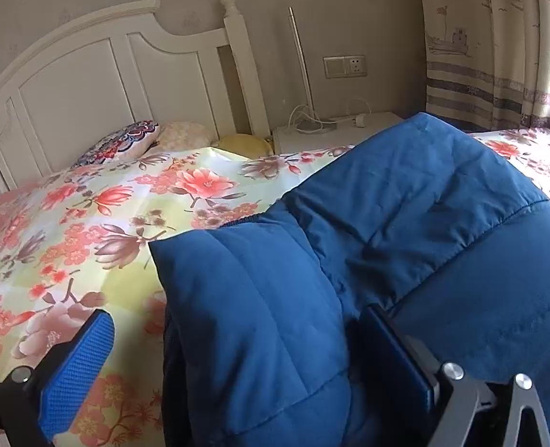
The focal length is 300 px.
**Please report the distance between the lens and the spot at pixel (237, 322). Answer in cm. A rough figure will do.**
9 centimetres.

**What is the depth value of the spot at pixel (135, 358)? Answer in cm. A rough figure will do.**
18 centimetres.

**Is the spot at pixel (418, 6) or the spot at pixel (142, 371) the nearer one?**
The spot at pixel (142, 371).

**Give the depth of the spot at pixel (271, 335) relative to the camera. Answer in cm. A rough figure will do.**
9 centimetres.

